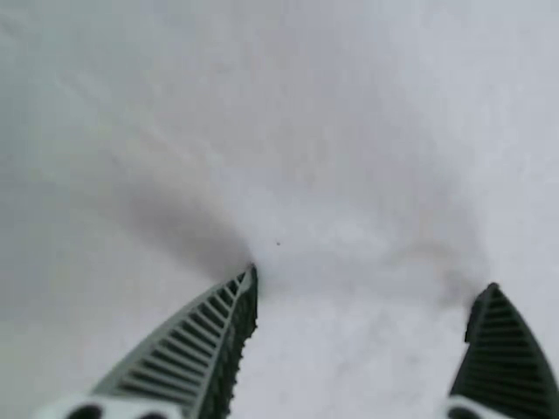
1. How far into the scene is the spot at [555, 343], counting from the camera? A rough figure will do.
Roughly 14 cm from the viewpoint.
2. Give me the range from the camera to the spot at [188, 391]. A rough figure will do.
8 cm or so.
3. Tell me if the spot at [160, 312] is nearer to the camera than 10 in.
Yes.
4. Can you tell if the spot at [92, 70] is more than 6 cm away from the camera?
Yes.
